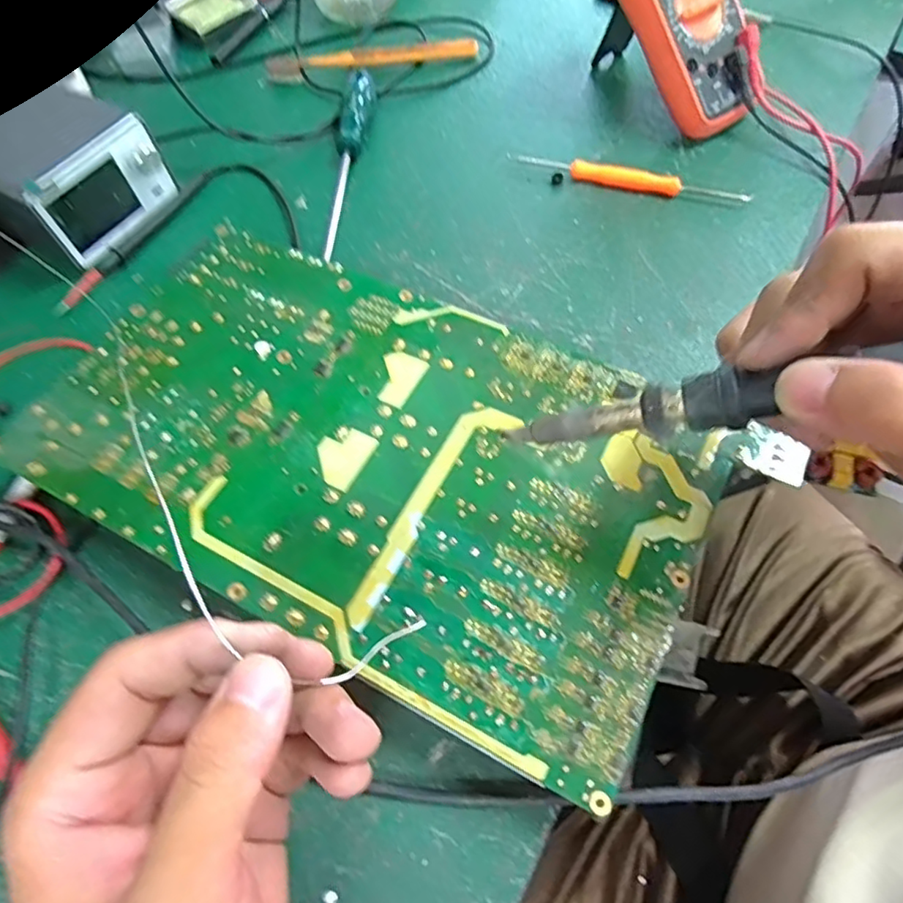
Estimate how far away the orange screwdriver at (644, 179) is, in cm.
43.4
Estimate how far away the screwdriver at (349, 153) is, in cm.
44.9
